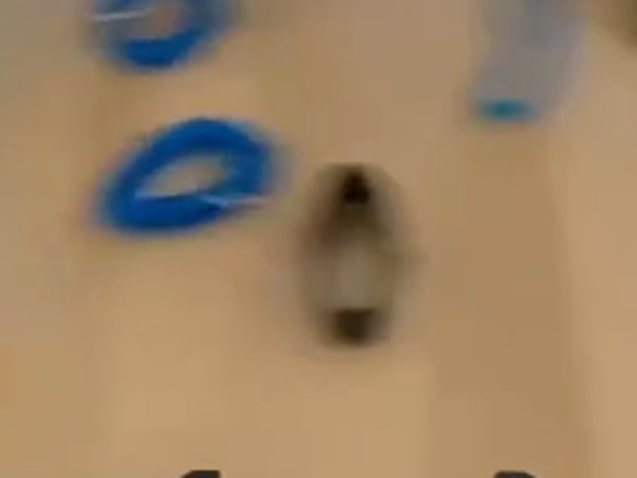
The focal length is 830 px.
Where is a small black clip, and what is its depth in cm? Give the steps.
Location: (353, 253)
Opposite edges: (306, 254), (399, 254)
Size in the image = 399 - 306 = 93 px
Actual size ≈ 2.9 cm
Depth = focal length * actual size / size in the image = 830 * 2.9 / 93 = 25.9 cm
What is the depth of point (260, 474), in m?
0.229
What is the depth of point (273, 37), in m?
0.306
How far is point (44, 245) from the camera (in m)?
0.271
